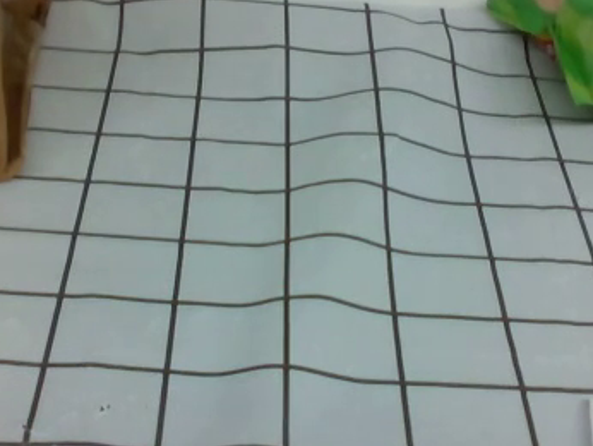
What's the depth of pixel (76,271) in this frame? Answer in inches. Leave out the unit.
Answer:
18.7
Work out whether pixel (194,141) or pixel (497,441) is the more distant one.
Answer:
pixel (194,141)
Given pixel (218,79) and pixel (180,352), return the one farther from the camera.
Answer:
pixel (218,79)
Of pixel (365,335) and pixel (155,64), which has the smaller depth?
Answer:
pixel (365,335)
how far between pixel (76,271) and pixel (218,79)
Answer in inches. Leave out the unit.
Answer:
7.0
